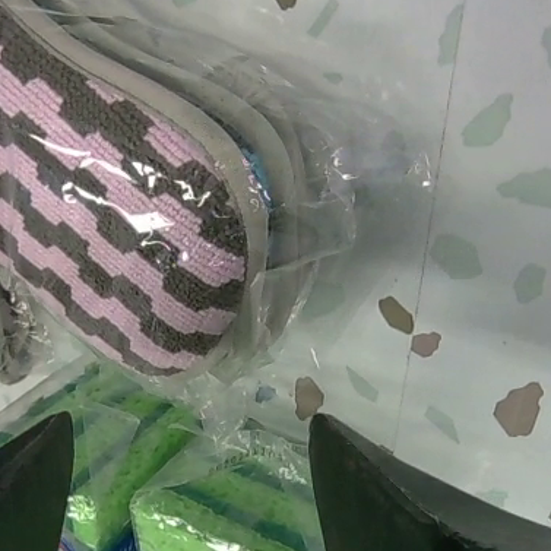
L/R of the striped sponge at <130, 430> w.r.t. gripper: left
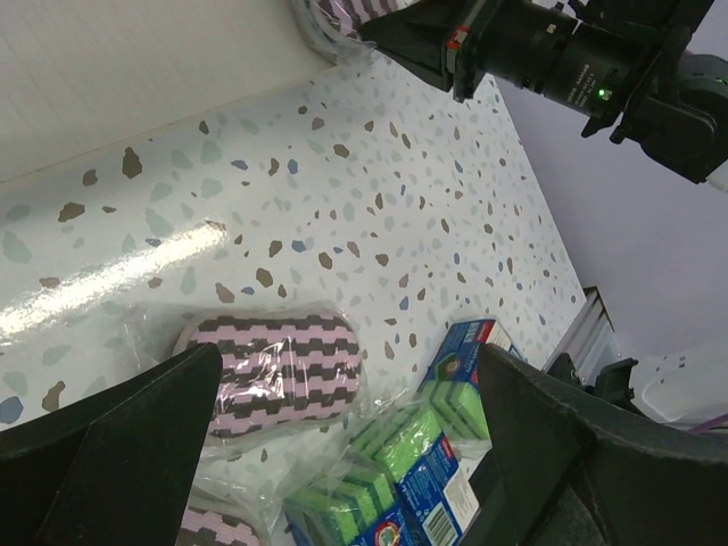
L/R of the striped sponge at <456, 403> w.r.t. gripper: right
